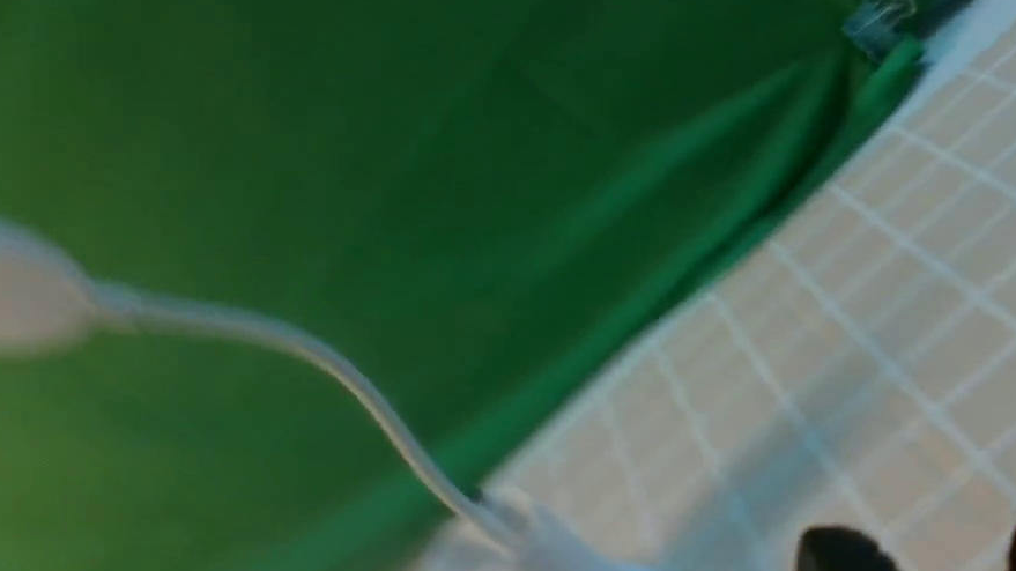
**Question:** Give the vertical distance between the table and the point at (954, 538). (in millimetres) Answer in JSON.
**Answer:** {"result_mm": 0}

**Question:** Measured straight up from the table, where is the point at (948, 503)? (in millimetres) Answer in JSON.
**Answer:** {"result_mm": 0}

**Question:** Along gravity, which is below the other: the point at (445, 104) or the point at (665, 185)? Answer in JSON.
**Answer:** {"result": "point at (665, 185)"}

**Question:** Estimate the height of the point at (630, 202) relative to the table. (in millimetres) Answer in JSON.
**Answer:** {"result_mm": 74}

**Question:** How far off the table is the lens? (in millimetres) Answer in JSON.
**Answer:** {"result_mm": 280}

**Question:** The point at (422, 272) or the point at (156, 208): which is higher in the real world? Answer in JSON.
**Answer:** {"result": "point at (156, 208)"}

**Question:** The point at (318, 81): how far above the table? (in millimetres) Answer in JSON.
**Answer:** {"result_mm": 260}

